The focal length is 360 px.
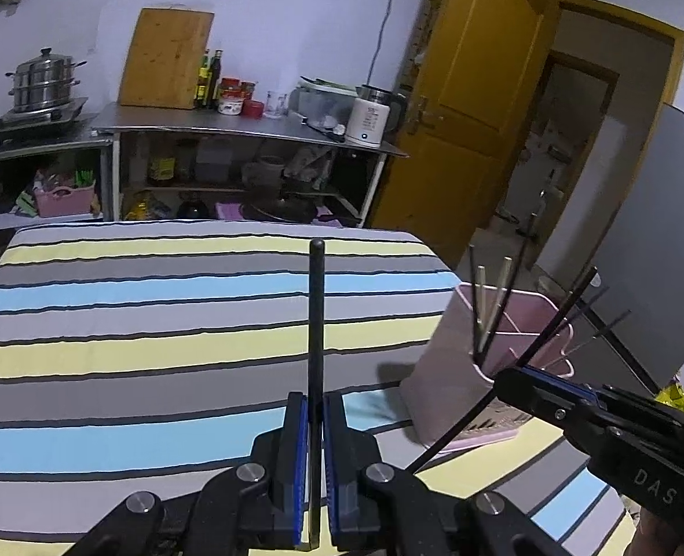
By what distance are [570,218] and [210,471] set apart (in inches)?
125.93

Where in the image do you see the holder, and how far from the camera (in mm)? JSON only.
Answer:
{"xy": [443, 363], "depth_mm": 320}

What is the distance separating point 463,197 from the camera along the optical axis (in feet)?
6.286

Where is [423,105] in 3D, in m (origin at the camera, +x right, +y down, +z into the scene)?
(0.366, -0.769, 1.422)

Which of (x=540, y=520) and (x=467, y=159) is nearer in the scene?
(x=540, y=520)

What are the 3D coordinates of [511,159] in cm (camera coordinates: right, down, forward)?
(167.9, -118.8, 310.1)

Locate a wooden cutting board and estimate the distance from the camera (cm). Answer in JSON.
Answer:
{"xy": [168, 58], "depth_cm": 110.7}

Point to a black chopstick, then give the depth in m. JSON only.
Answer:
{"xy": [316, 322], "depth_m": 0.104}

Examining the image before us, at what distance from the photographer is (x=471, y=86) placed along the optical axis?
4.785ft

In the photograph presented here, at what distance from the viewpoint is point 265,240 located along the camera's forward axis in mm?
556

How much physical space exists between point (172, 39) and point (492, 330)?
4.954 ft

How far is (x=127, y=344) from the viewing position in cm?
31.3

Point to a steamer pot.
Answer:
[47, 82]

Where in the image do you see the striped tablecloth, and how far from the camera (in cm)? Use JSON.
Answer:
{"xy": [119, 311], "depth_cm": 34.5}

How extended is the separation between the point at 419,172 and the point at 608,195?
1874 mm

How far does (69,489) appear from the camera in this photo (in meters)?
0.177

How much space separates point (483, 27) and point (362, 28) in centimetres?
57.9

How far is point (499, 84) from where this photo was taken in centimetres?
151.5

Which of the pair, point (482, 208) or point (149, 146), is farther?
point (482, 208)

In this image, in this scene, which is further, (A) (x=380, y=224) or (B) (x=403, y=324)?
(A) (x=380, y=224)

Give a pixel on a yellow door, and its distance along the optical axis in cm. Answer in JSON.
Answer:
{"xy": [484, 96], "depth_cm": 152.6}

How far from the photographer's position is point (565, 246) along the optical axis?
2647 millimetres

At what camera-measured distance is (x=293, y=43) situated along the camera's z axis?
1349 mm
